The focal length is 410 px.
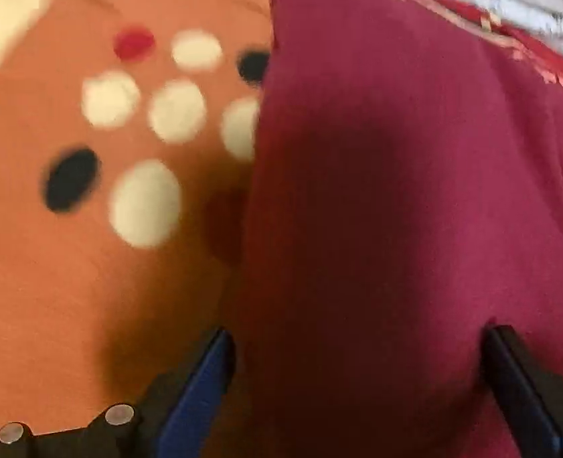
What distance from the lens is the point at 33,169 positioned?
163 mm

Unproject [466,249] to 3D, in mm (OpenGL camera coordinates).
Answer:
(52, -6, -108)

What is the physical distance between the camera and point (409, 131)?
0.384 feet

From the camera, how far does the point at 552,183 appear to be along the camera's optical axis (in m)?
0.132

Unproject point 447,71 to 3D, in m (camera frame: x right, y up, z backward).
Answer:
(0.058, 0.057, -0.132)

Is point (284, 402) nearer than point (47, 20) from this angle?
Yes

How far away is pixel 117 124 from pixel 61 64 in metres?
0.063

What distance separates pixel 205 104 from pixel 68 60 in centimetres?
9.0

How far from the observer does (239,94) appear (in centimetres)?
20.7

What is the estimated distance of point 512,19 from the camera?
0.332 meters

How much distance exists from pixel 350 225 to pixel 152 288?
84 mm

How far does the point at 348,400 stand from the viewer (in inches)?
3.70

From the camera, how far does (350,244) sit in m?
0.106

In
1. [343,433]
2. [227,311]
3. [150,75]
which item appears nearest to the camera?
[343,433]

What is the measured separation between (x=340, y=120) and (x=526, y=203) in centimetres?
7.2

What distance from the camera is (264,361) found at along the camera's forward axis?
10.4 centimetres

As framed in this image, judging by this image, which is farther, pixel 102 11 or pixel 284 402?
pixel 102 11

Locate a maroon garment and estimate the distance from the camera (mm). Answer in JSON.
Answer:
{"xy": [428, 174], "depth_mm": 113}
